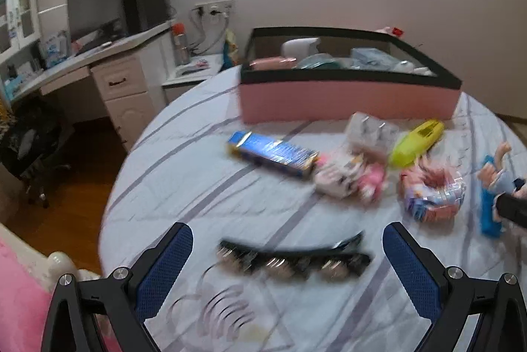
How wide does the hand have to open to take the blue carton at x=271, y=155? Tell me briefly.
About 2.5 cm, judging by the image.
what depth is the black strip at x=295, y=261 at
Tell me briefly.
About 12.2 cm from the camera.
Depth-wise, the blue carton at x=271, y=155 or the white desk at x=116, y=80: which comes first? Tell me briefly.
The nearer one is the blue carton.
